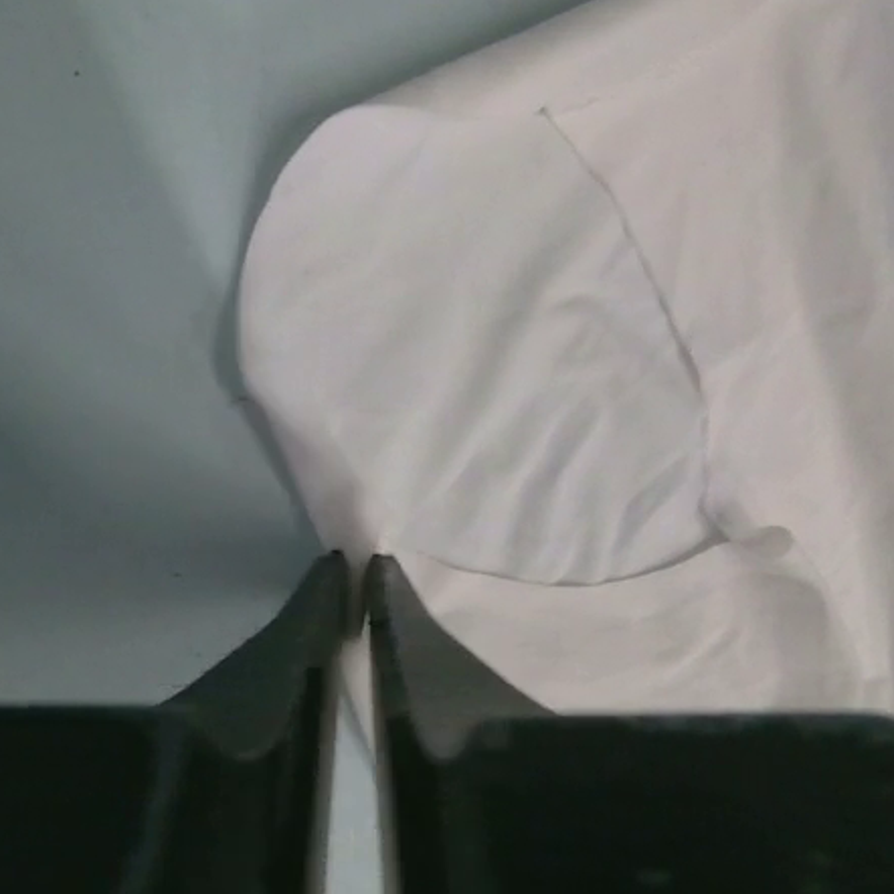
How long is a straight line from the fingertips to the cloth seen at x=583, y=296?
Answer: 2.9 inches
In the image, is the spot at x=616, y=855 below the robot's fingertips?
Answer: yes
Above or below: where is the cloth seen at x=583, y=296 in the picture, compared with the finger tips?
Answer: above
